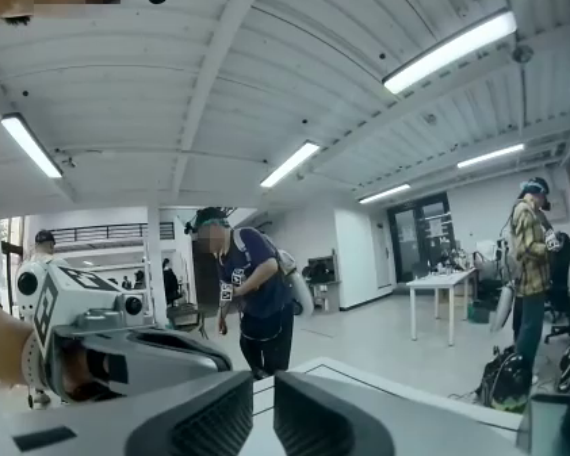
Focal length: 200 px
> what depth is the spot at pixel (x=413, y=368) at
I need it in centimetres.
Looks like 133.0 centimetres.
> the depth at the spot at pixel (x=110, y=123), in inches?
59.7 inches from the camera.
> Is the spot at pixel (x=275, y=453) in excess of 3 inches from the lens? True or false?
True
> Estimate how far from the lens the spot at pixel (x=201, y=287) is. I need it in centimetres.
The spot at pixel (x=201, y=287) sits about 460.6 centimetres away.
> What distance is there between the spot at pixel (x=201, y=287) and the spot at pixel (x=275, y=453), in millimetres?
Around 4971 millimetres.
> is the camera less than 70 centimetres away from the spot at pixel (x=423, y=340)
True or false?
False
